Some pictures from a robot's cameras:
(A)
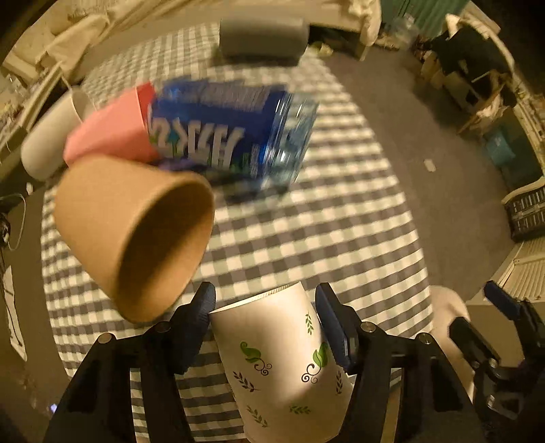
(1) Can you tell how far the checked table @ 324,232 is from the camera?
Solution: 156 millimetres
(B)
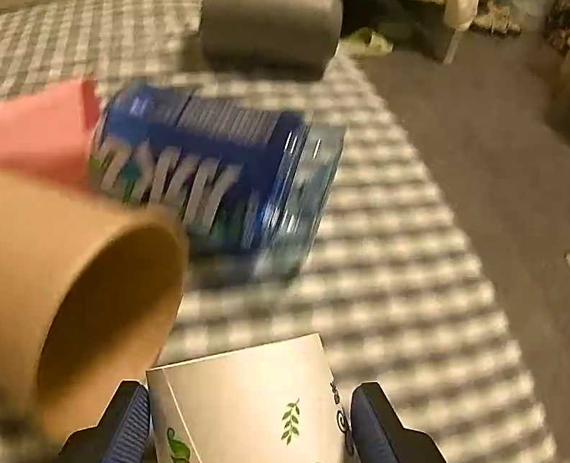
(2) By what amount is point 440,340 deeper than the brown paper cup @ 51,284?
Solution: 103 millimetres
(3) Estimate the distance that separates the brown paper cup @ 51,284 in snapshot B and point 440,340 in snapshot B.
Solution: 180 millimetres
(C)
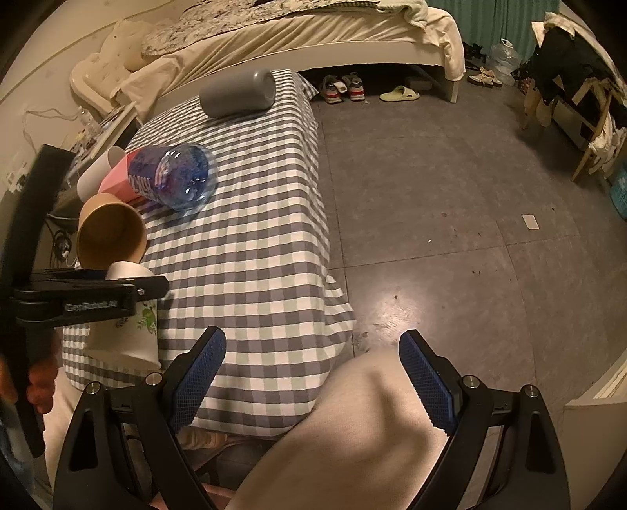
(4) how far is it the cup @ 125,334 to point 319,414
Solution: 149 millimetres
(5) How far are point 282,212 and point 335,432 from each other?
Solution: 178 millimetres
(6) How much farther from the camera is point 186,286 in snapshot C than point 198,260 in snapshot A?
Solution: 51 millimetres
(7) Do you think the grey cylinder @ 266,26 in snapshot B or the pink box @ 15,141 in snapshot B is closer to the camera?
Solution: the pink box
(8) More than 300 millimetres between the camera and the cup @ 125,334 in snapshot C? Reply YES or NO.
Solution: NO
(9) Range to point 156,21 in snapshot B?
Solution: 367 millimetres
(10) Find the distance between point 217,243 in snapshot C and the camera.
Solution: 209 millimetres
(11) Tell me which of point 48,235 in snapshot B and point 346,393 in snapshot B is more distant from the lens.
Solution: point 346,393 in snapshot B
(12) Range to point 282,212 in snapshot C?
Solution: 209 millimetres
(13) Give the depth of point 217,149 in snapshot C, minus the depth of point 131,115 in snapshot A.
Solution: 167 millimetres
